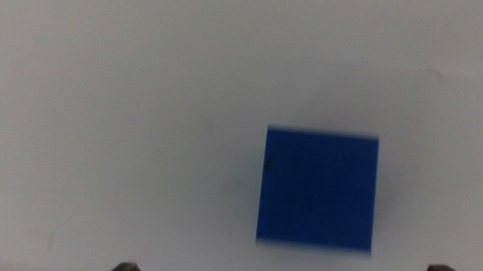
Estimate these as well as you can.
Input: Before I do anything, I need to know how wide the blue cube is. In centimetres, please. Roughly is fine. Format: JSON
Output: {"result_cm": 5}
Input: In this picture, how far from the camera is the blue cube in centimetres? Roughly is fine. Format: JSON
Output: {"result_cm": 20}
